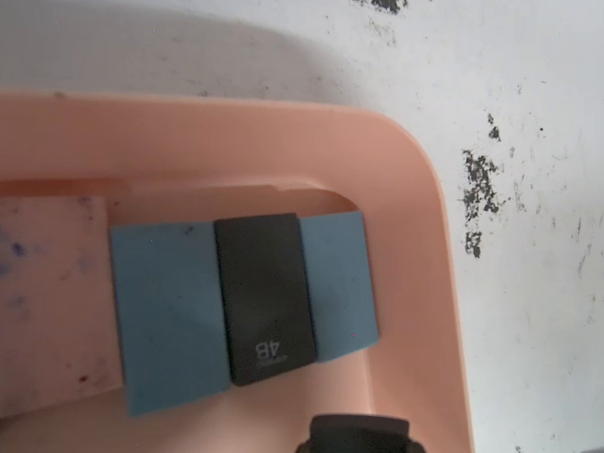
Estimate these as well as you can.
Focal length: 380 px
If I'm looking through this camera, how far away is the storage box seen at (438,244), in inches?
Approx. 4.2 in.

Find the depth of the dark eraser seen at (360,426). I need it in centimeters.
Approx. 8.8 cm.

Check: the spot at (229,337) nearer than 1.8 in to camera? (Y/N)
N.

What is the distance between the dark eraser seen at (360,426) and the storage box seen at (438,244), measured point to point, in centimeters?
Approx. 5.2 cm.

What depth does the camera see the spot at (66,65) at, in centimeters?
Approx. 11.0 cm.

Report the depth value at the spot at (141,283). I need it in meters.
Approx. 0.102 m.

